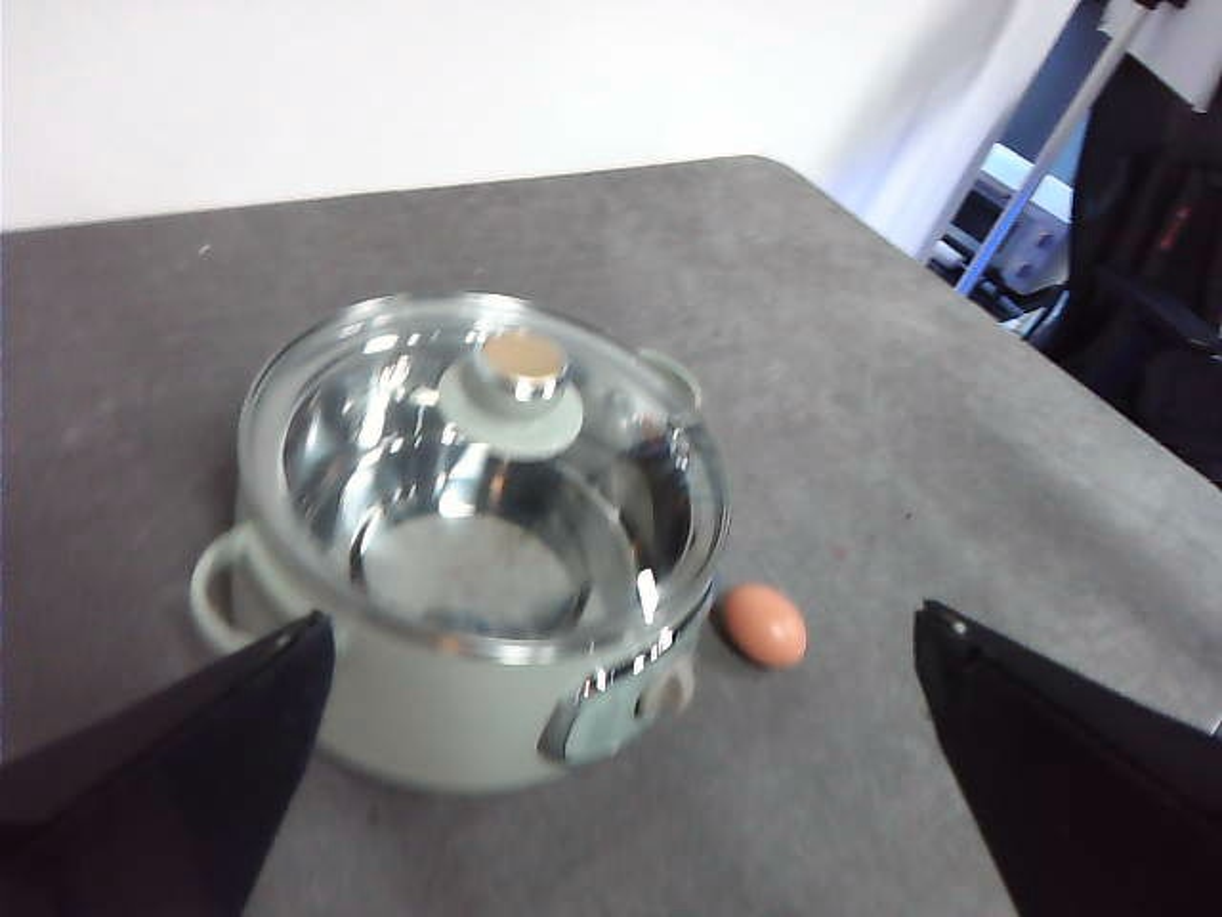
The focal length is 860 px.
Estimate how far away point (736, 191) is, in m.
1.039
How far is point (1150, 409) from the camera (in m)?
1.506
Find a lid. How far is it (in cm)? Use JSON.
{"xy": [489, 478], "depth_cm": 53.2}
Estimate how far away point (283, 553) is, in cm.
35.1
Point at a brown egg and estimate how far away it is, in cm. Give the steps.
Pixel: (760, 621)
Edge pixels: (729, 590), (799, 660)
Size in pixels = √((799 - 729)² + (660 - 590)²) = 99 px
Physical size ≈ 6.0 cm
Distance from the camera = focal length × physical size / size in pixels = 860 × 6.0 / 99 = 52.1 cm
